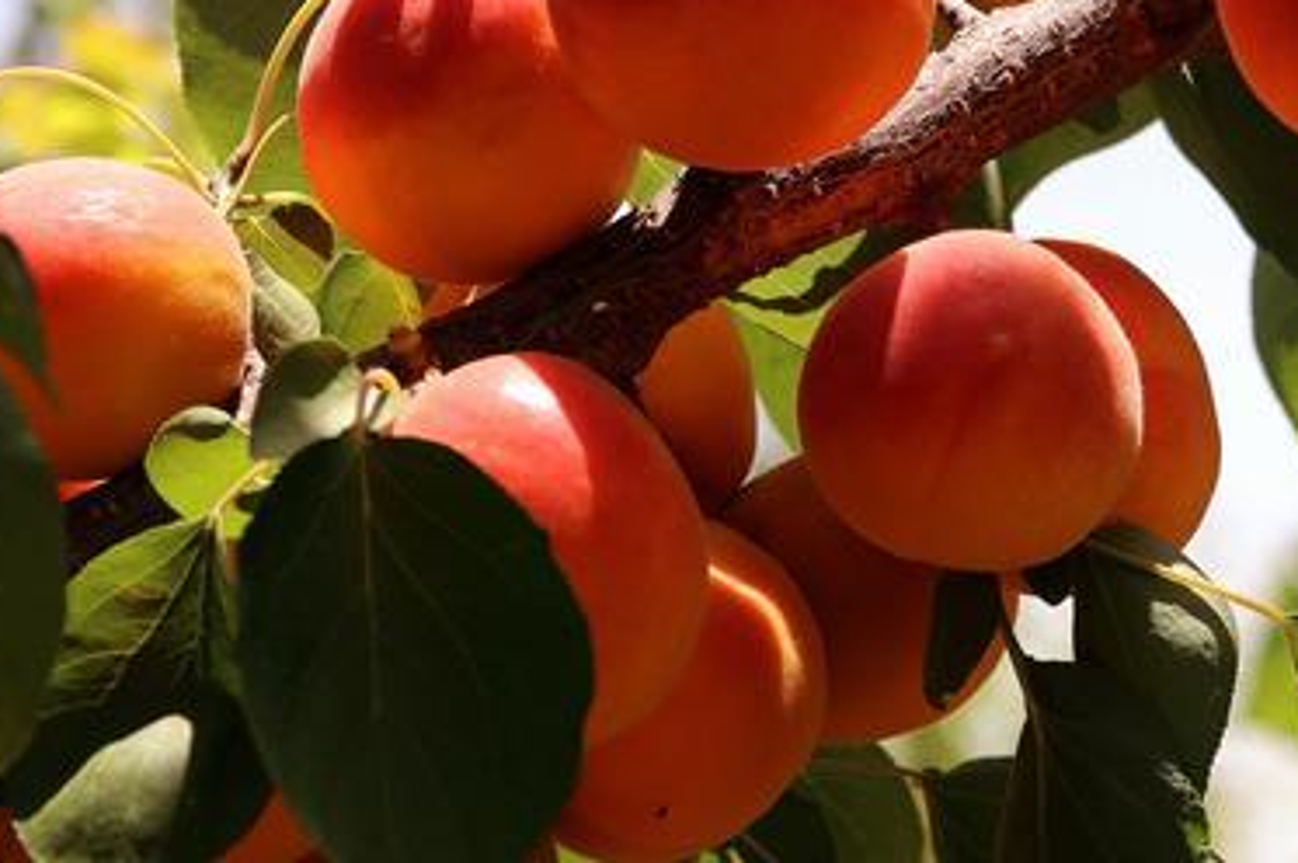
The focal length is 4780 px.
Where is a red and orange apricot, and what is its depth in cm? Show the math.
Pixel: (586, 509)
Edge pixels: (492, 356), (680, 669)
Size in pixels = sqrt((680 - 492)^2 + (669 - 356)^2) = 365 px
Physical size ≈ 4.4 cm
Depth = focal length * physical size / size in pixels = 4780 * 4.4 / 365 = 57.6 cm
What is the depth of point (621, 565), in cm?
57.2
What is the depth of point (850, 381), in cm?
62.0
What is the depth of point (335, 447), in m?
0.559
